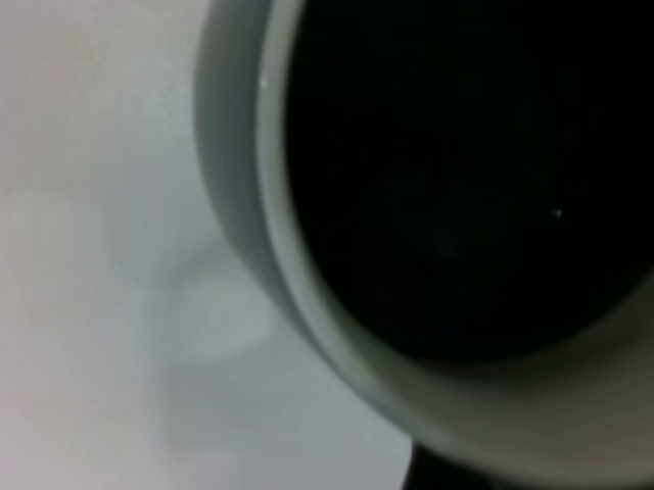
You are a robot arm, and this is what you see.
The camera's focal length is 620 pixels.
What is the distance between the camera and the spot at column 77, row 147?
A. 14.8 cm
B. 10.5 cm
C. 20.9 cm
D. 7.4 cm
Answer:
A.
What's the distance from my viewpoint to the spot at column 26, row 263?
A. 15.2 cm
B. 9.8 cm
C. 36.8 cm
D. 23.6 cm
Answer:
A.
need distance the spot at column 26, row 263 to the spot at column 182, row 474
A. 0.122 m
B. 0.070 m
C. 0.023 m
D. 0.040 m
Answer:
B.
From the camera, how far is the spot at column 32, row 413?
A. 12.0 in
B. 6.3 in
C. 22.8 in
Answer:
B.
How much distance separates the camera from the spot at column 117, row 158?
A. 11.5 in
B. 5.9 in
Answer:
B.
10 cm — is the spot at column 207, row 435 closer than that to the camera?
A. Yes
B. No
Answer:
B.
